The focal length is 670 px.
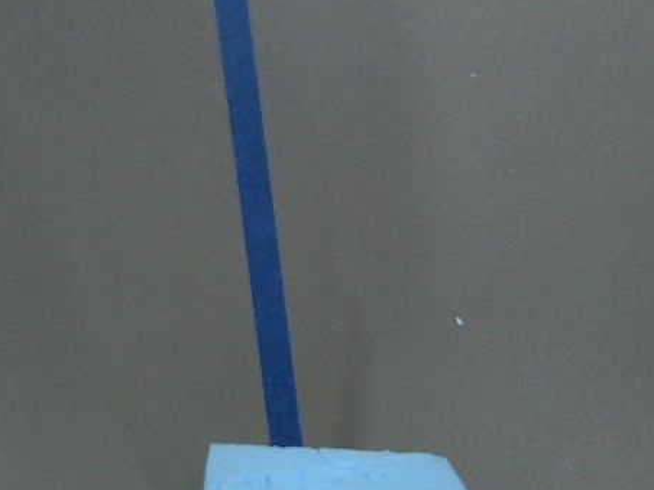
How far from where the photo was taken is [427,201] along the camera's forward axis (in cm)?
20.3

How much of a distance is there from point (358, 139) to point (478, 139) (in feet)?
0.117

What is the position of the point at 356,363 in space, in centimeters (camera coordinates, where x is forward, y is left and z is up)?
(20.5, -0.9, -3.6)

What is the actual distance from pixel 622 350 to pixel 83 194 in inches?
6.68

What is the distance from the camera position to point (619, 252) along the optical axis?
0.206m

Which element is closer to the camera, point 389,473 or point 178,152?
point 389,473

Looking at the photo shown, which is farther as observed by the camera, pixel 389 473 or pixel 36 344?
pixel 36 344

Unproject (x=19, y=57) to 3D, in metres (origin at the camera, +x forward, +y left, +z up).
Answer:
(0.195, 0.093, 0.057)

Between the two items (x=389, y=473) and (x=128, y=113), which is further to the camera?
(x=128, y=113)

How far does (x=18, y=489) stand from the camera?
202 millimetres

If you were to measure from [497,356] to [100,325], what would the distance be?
0.398 ft

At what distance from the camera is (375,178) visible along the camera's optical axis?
0.662ft

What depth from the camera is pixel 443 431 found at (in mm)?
207

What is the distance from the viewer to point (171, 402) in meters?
0.203

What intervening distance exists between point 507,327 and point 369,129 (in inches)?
2.86

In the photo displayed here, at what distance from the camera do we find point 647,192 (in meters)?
0.206

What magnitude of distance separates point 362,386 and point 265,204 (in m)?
0.063

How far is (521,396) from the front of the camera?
0.207m

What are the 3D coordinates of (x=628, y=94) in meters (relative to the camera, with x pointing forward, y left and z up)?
(0.204, -0.088, 0.044)

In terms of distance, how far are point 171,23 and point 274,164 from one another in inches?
2.04

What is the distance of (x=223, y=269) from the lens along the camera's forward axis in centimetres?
20.1
